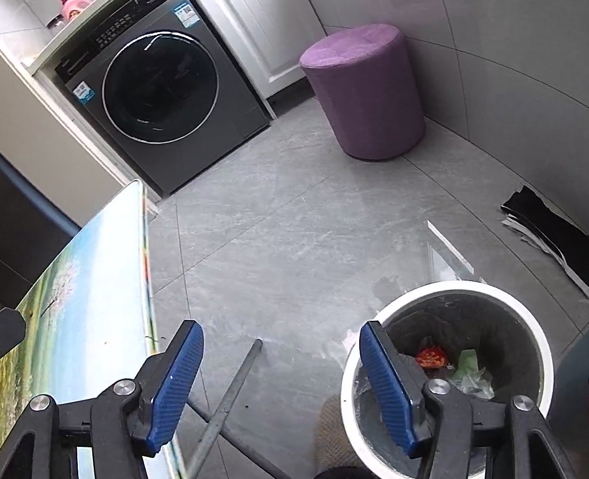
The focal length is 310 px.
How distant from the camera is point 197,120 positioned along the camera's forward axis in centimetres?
118.6

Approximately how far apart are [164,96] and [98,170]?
41.8cm

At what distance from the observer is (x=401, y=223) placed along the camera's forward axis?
746 millimetres

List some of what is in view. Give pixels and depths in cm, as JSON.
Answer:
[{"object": "purple stool", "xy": [364, 91], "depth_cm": 72.0}, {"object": "washing machine", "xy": [159, 99], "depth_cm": 106.6}, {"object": "white-rimmed round bin", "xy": [533, 325], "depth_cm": 26.2}]

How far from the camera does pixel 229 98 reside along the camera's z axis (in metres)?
1.181

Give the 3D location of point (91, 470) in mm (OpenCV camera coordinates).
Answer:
(-170, 195, 162)

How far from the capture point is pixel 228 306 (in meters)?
0.828

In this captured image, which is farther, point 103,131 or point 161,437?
point 103,131

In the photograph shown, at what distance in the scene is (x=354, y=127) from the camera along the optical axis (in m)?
0.834

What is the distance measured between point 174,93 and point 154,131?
188 millimetres

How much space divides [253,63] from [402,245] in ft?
3.232

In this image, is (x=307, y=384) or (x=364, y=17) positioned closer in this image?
(x=307, y=384)

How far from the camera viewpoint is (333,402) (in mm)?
521

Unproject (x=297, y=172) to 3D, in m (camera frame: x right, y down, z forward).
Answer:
(0.012, -0.230, 1.049)

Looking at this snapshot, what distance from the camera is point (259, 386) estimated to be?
2.114 ft

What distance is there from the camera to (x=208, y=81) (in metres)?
1.098

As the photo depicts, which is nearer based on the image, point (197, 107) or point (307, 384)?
point (307, 384)

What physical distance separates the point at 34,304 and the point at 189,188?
997 millimetres
